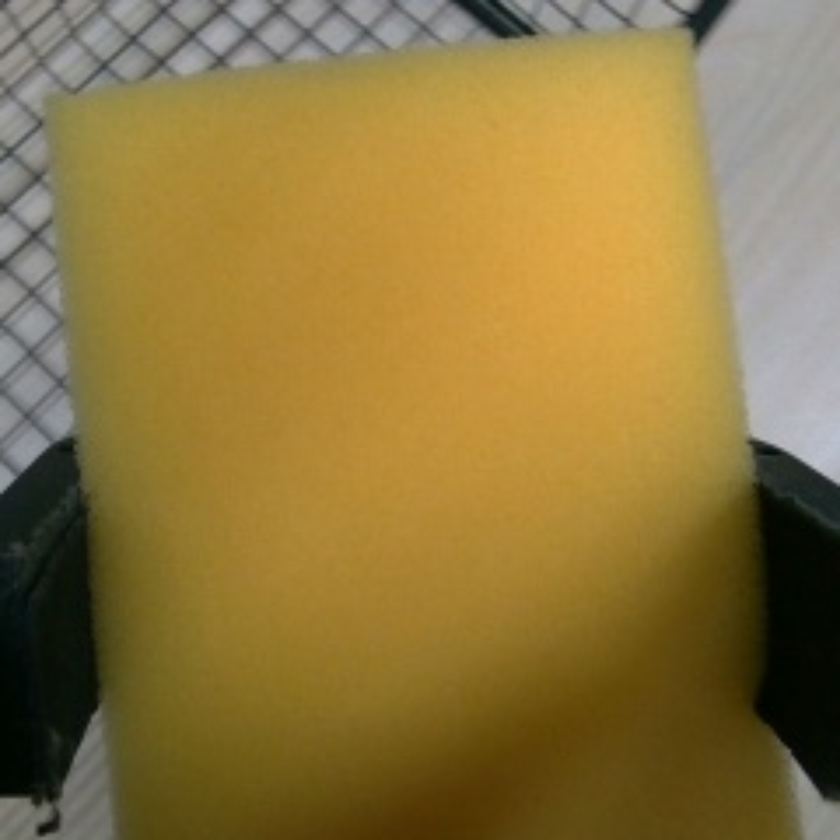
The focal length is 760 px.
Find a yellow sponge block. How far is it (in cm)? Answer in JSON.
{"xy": [397, 320], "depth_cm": 7.3}
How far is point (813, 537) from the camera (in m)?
0.073
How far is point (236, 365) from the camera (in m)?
0.073
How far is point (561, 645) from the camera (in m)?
0.074
